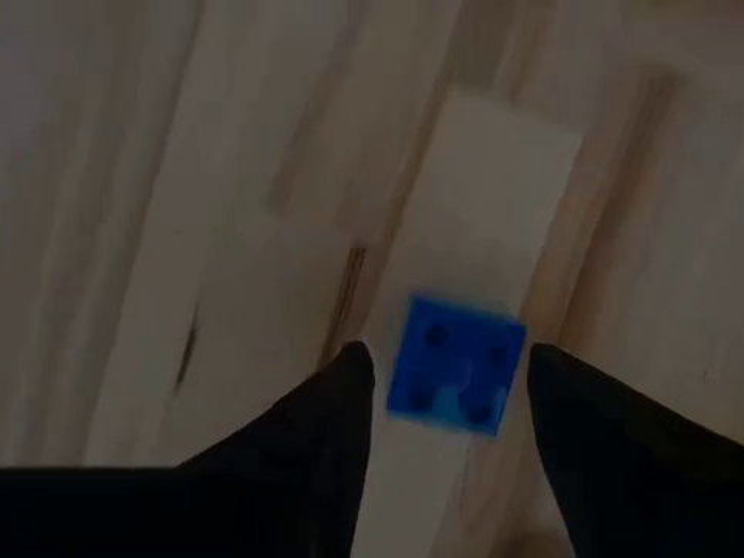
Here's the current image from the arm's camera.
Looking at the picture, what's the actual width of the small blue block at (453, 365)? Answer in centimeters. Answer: 3.0 centimeters.
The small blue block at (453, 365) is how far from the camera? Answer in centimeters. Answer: 12.8 centimeters.
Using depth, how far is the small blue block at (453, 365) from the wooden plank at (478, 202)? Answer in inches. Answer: 1.9 inches.
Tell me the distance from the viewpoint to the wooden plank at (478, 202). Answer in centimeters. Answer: 14.7 centimeters.
